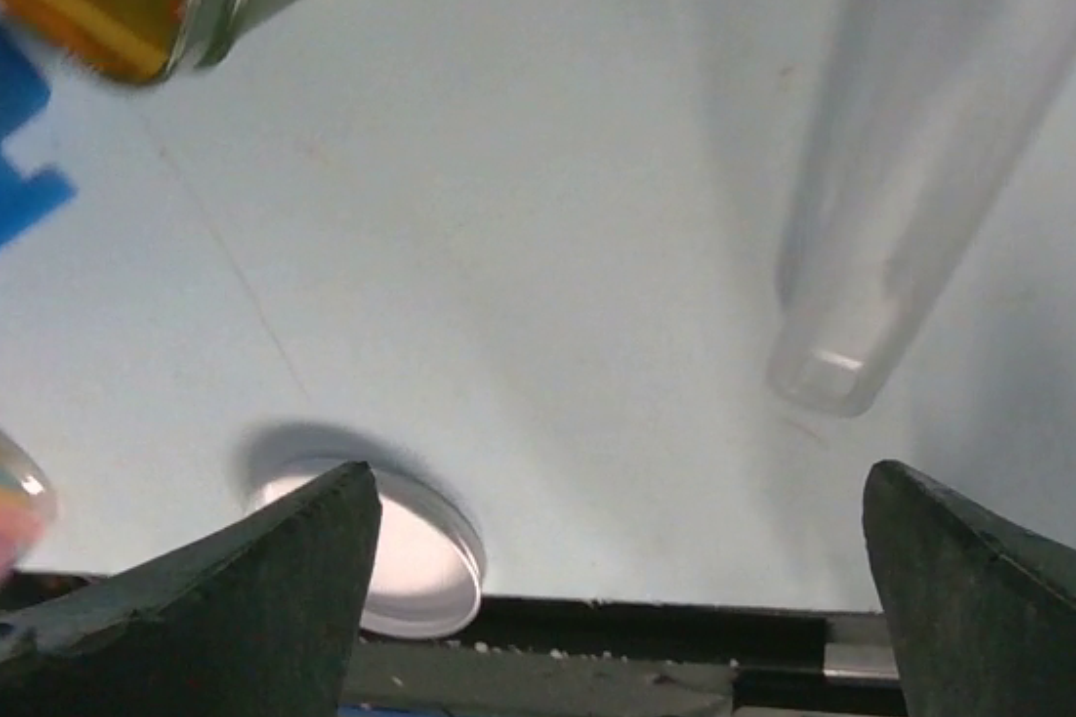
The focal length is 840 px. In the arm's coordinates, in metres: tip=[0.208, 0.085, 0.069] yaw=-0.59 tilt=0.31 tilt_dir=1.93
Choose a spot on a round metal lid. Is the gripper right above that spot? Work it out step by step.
Round metal lid: pixel (422, 604)
Going straight down, the gripper lands at: (688, 282)
Gap right in the picture: about -0.094 m
Gap up in the picture: about -0.153 m
Picture right, in the arm's axes = (cos(yaw), sin(yaw)) = (cos(-0.59), sin(-0.59)) = (0.831, -0.556)
Picture up, in the arm's axes = (-sin(yaw), cos(yaw)) = (0.556, 0.831)
Move = gap right * picture right + gap up * picture up = -0.094 * (0.831, -0.556) + (-0.153) * (0.556, 0.831) = (-0.163, -0.075) m
Target = tip + move = (0.208, 0.085) + (-0.163, -0.075) = (0.045, 0.010) m
Distance to move = sqrt((-0.163)^2 + (-0.075)^2) = 0.179 m
Lined up (within 0.02 m)? 0.179 >= 0.02, so no
